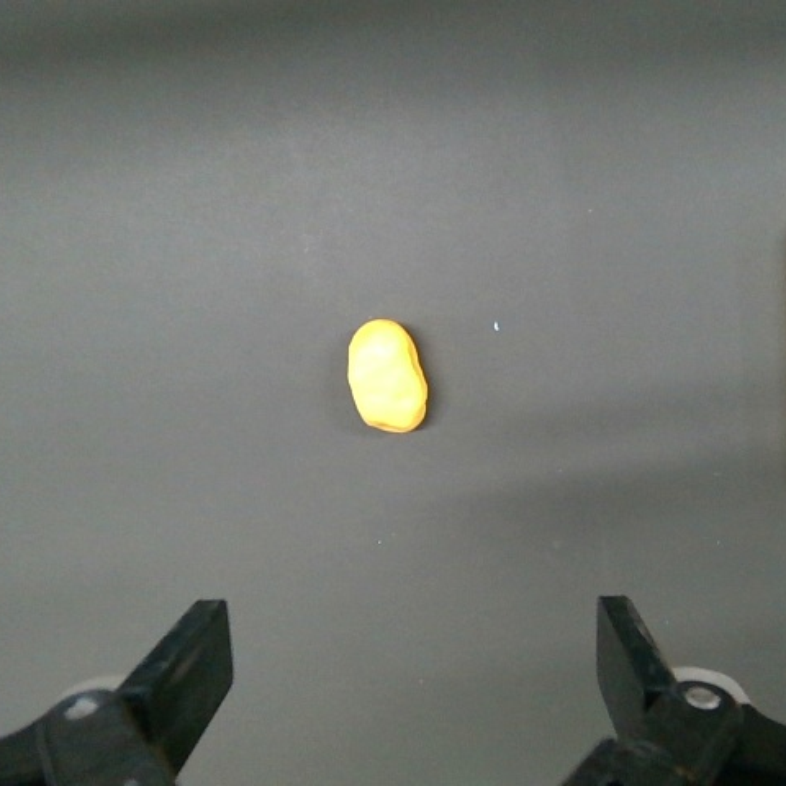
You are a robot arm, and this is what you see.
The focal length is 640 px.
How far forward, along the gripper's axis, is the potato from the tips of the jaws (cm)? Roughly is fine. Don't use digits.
Thirty-five centimetres.
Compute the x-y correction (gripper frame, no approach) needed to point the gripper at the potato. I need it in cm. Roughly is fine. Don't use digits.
Left: four centimetres / up: five centimetres.
